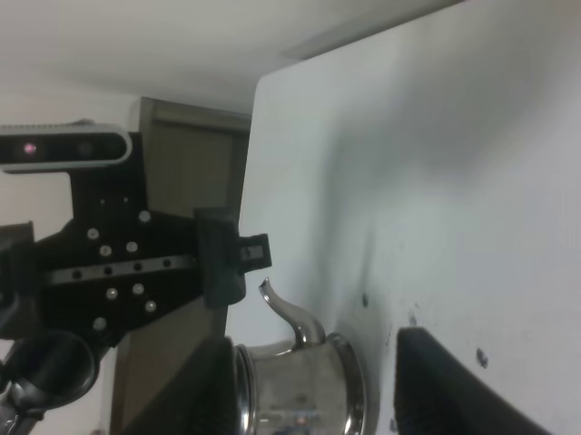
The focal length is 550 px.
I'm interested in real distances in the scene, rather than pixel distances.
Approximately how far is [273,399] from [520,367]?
163 millimetres

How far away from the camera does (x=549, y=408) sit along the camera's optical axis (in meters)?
0.26

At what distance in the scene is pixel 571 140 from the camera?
0.868 feet

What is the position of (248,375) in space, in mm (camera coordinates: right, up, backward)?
(-27, -104, -370)

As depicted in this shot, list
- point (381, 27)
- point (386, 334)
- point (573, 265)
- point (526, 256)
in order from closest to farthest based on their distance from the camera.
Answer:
point (573, 265) → point (526, 256) → point (386, 334) → point (381, 27)

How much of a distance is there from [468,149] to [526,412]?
0.502 feet

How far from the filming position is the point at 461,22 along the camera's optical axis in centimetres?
35.2

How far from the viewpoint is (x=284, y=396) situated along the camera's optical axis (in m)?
0.38

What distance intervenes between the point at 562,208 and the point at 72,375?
25.1 cm

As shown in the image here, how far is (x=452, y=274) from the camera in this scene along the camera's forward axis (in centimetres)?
33.8

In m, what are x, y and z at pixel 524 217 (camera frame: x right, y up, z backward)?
(0.123, 0.002, -0.288)

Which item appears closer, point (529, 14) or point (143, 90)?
point (529, 14)

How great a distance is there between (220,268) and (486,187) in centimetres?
16.1

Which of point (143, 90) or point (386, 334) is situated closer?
point (386, 334)

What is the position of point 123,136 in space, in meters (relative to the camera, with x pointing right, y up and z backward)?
(-0.076, 0.039, -0.255)

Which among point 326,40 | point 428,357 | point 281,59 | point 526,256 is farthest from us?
point 281,59

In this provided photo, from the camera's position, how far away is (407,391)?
10.8 cm

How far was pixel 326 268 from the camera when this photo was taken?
0.51 m

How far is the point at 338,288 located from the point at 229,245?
0.717ft

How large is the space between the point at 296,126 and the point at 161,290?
37.6cm

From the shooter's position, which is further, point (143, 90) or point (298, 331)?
point (143, 90)

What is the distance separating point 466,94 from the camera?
343 mm

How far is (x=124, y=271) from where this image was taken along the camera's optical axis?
0.27 meters
